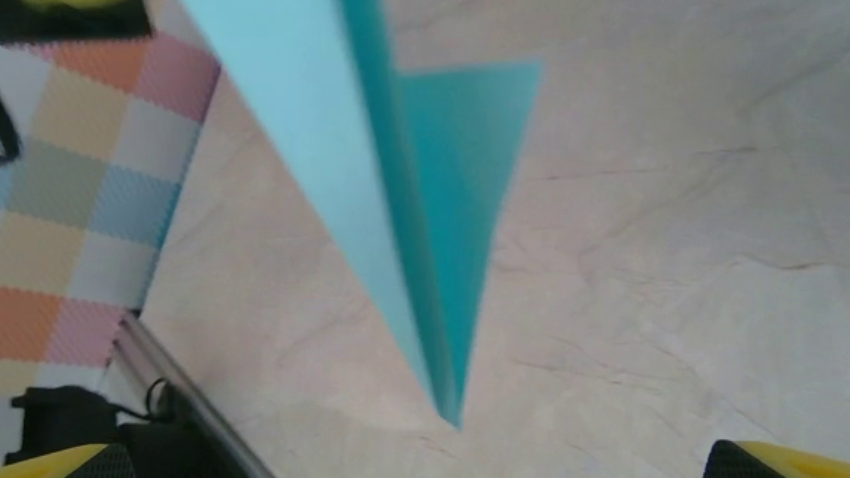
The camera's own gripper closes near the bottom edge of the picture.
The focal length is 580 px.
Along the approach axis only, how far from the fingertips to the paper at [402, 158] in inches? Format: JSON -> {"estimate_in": 2.2}
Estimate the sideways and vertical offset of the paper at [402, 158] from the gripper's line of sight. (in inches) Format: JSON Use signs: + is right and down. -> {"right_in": -0.1, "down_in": -1.4}
